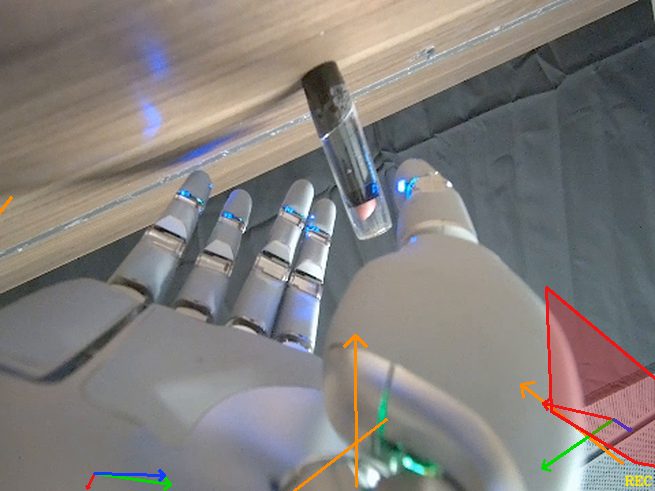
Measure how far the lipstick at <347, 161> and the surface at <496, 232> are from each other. Roughly 0.692 m.
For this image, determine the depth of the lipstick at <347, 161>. Roughly 0.145 m.
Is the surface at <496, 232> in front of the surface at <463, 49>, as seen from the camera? No.
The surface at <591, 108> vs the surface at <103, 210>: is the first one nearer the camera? No.
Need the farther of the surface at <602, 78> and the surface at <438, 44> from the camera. The surface at <602, 78>.
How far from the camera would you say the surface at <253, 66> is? Roughly 0.106 m.
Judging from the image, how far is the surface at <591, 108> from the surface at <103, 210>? Roughly 0.913 m.
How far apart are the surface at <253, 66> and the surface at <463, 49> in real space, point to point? Roughly 0.233 m.
